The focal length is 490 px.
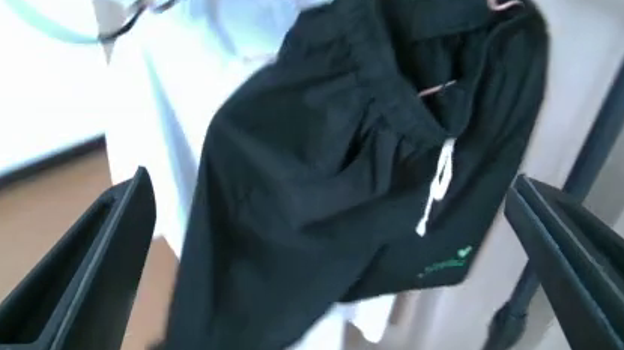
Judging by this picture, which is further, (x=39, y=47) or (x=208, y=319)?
(x=39, y=47)

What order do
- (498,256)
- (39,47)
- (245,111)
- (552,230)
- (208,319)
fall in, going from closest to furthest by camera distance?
(552,230)
(245,111)
(208,319)
(498,256)
(39,47)

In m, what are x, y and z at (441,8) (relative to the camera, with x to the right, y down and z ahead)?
(0.119, -0.154, 0.462)

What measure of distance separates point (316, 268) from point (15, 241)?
1488mm

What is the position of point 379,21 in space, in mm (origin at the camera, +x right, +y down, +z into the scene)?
(58, -132, 428)

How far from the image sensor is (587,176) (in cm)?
38.4

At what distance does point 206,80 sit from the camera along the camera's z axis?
611mm

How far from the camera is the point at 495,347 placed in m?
0.53

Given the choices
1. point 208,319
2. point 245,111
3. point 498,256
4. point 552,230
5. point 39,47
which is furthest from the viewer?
point 39,47

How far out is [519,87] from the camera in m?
0.50

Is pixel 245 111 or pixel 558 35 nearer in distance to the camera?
pixel 245 111

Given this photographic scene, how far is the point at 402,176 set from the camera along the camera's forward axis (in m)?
0.53

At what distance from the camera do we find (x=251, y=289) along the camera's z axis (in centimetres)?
57.9

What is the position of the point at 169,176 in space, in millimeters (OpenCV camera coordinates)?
(-197, 2, 660)

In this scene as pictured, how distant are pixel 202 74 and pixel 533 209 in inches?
20.96

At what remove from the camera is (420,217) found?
1.916ft

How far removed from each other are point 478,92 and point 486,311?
1.912ft

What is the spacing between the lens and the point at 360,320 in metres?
0.98

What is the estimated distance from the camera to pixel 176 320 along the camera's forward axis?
55.6 cm

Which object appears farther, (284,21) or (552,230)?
(284,21)

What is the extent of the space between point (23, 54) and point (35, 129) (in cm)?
28.5

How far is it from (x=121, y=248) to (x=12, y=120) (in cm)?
194.1

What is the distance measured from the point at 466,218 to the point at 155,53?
426mm
